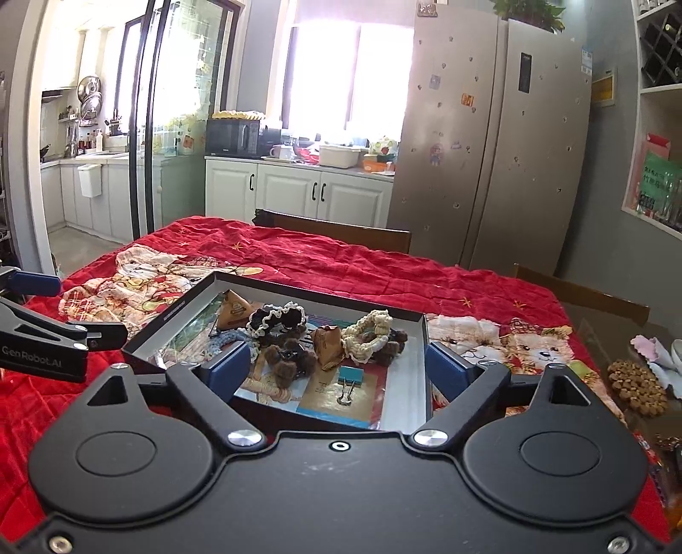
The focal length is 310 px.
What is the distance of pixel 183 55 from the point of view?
168.0 centimetres

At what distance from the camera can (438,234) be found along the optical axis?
147.5cm

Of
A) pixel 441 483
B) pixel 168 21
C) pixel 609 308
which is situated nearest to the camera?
pixel 441 483

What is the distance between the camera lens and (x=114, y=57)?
2445 mm

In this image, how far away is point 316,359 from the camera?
0.333 metres

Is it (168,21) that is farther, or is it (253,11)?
(253,11)

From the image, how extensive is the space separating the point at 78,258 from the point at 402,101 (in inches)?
114.40

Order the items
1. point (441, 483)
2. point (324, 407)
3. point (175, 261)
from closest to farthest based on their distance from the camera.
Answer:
point (441, 483) → point (324, 407) → point (175, 261)

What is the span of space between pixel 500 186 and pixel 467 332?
1.125 m

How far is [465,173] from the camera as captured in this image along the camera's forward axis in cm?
133.9

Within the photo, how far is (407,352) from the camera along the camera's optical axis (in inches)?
15.43

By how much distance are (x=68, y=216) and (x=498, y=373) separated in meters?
4.034

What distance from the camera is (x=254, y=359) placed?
0.346 m

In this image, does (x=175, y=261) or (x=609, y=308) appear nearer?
(x=175, y=261)

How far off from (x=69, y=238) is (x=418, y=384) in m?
3.530

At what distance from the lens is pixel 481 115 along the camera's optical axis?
121.8 centimetres

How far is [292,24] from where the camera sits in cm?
198.9

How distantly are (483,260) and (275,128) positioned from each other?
163.5 centimetres

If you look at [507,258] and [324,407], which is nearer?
[324,407]

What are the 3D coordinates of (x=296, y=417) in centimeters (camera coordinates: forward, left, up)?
(24.6, 3.6, -12.6)

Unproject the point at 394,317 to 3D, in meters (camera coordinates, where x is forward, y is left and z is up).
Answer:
(0.437, -0.077, -0.069)

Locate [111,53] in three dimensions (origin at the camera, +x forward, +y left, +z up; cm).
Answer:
(239.9, 275.0, 260.0)

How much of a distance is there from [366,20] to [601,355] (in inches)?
97.35
